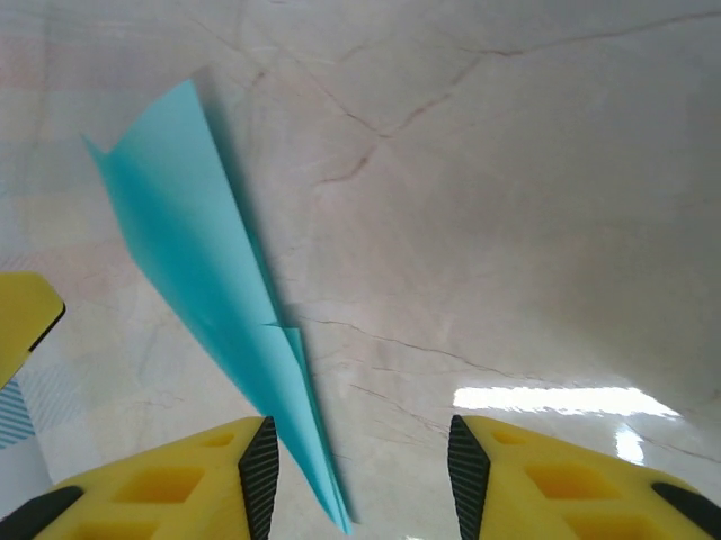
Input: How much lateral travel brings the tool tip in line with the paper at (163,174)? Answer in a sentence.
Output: Laterally, the paper at (163,174) lies away from the gripper tips by 88 millimetres left.
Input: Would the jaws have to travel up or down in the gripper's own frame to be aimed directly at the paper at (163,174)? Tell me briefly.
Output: It's up in the gripper's frame.
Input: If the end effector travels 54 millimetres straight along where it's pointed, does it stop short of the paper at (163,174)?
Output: Yep
